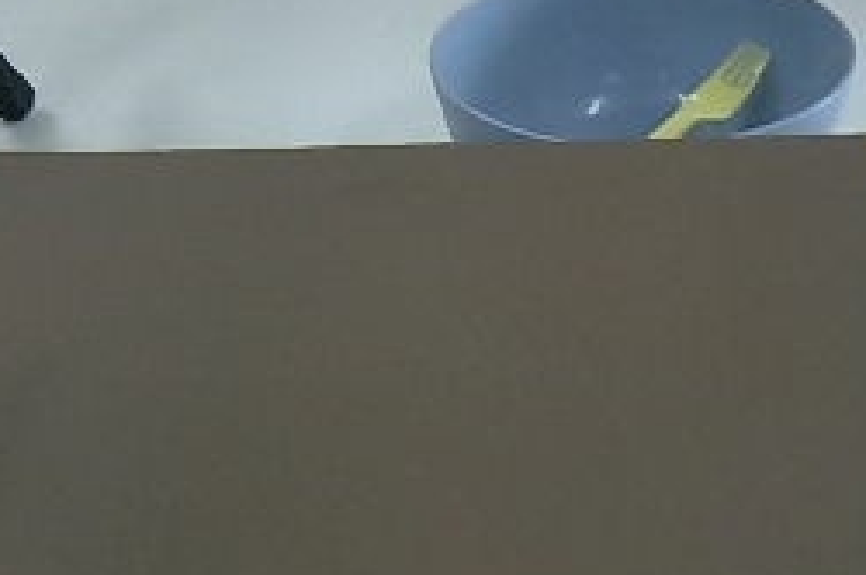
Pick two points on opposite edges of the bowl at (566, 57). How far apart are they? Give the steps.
Physical size ≈ 19.5 cm
Edges: (431, 53), (853, 53)
Size in the image = 853 - 431 = 422 px
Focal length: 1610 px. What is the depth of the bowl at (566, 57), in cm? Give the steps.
Depth = focal length · physical size / size in the image = 1610 · 19.5 / 422 = 74.4 cm
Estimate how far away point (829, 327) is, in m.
0.553
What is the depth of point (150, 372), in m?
0.548
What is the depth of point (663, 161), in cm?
64.8
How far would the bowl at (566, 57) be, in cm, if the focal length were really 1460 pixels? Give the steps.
Depth = focal length · physical size / size in the image = 1460 · 19.5 / 422 = 67.5 cm
